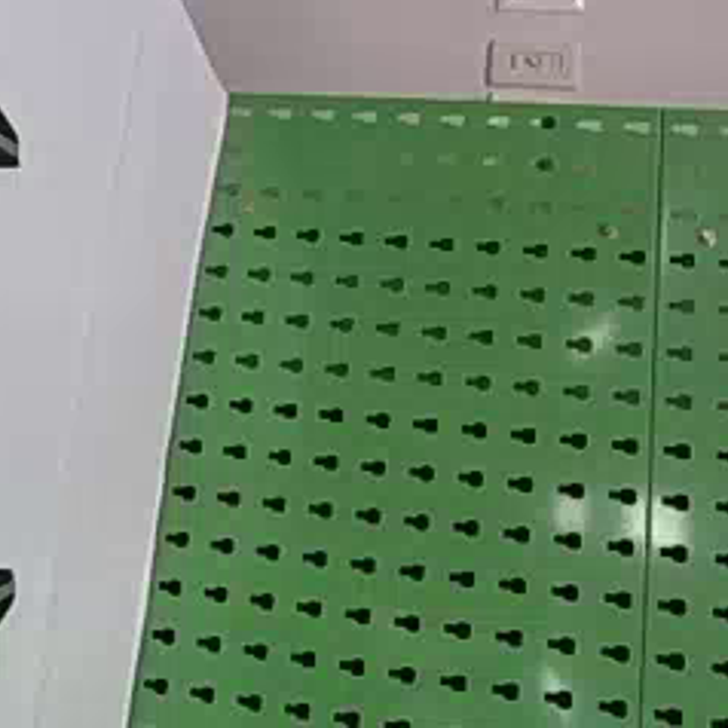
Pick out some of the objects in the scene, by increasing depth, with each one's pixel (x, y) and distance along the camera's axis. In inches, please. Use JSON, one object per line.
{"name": "green metal pegboard", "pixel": [408, 472], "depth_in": 27.3}
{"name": "white wall outlet", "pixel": [512, 65], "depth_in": 36.0}

